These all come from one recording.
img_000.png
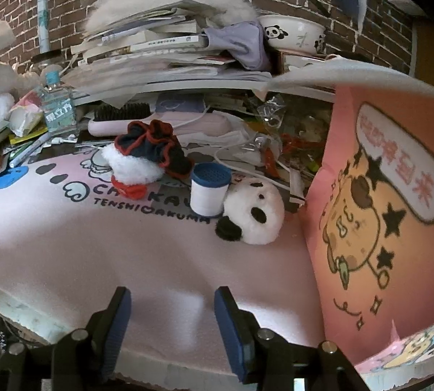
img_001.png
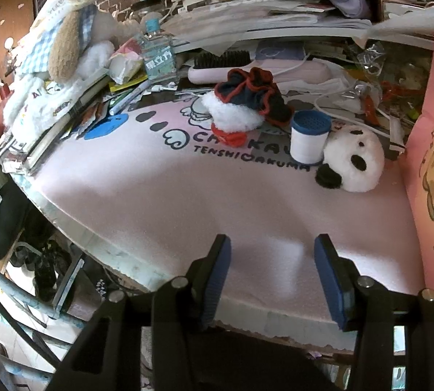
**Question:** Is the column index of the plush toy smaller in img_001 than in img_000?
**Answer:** No

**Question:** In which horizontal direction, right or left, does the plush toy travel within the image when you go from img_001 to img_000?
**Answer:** Left

